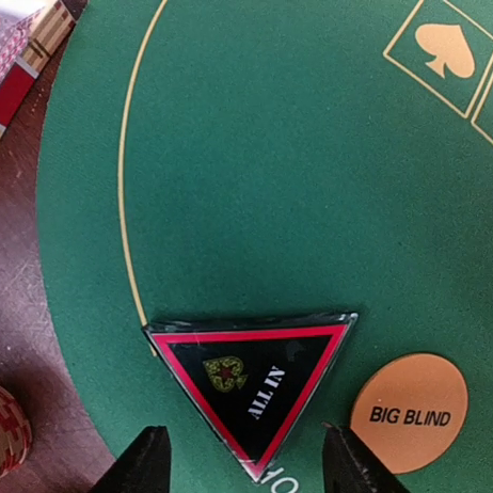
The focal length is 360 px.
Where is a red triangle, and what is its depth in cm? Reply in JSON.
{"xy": [301, 346], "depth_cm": 10.8}
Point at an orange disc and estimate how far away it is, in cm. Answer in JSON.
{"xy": [410, 411], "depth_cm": 11.4}
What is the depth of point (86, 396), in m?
0.119
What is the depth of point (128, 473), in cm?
6.7
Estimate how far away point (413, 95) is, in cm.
12.1
